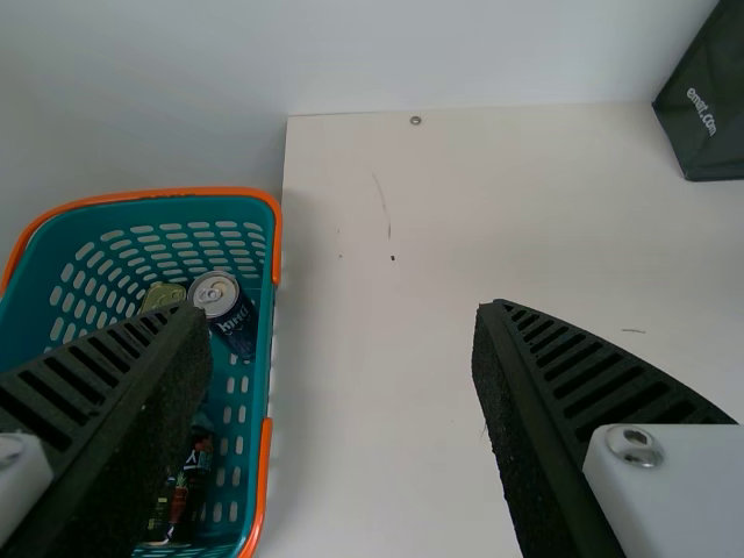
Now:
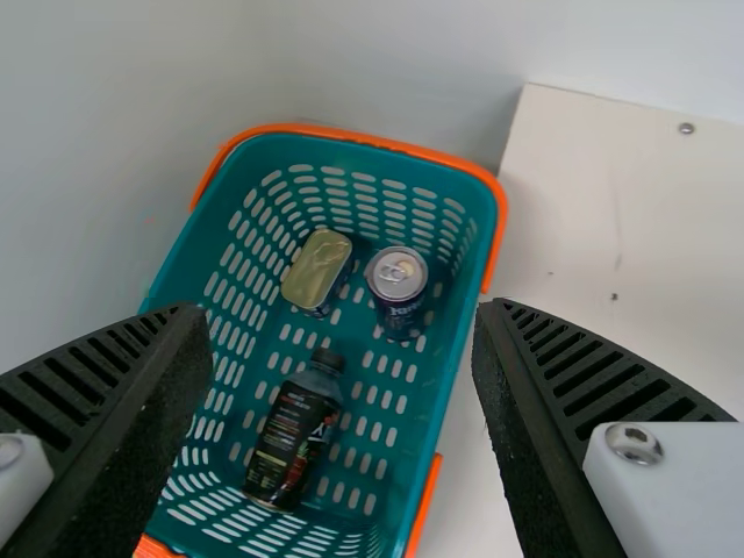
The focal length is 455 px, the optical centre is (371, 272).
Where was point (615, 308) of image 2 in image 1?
[395, 267]
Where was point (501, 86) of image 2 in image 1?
[272, 124]
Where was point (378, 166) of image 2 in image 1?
[178, 213]
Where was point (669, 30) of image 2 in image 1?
[366, 54]
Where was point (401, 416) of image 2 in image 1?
hidden
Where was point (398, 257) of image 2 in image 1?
[212, 281]
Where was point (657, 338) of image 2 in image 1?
[431, 278]
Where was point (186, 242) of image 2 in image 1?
[2, 325]
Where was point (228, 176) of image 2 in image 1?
[34, 257]
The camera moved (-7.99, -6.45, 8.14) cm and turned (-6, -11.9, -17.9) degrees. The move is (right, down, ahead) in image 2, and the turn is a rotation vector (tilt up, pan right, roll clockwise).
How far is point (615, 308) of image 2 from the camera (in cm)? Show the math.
Same point in image 1: (395, 267)
Lens distortion: small
Corrected for the turn = (395, 267) rotated by (6, 11.9, 17.9) degrees = (499, 242)
Shift in x = 499 - 615 = -116 px
Pixels from centre = 499 - 371 = 128 px
Depth = (focal length * move right - pixels from centre * move ahead) / shift = (455 * (-7.99) - 128 * 8.14) / (-116) = (-3635.45 - 1041.92) / (-116) = -4677.37 / (-116) = 40.3 cm
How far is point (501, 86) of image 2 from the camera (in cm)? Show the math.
Same point in image 1: (272, 124)
Lens distortion: small
Corrected for the turn = (272, 124) rotated by (6, 11.9, 17.9) degrees = (423, 63)
Shift in x = 423 - 501 = -78 px
Pixels from centre = 423 - 371 = 52 px
Depth = (focal length * move right - pixels from centre * move ahead) / shift = (455 * (-7.99) - 52 * 8.14) / (-78) = (-3635.45 - 423.28) / (-78) = -4058.73 / (-78) = 52.0 cm
